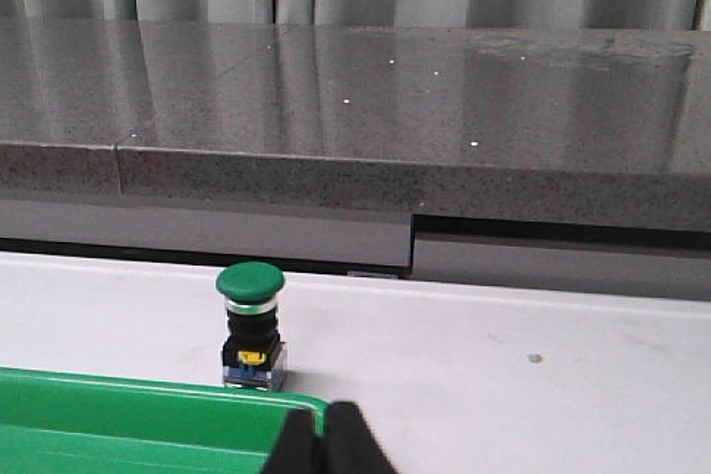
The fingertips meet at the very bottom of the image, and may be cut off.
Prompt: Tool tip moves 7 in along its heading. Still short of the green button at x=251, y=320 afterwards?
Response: yep

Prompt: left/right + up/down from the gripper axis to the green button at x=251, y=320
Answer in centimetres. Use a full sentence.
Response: To center the green button at x=251, y=320 on the tool axis, the gripper moves 4.0 cm to the left and 9.8 cm down.

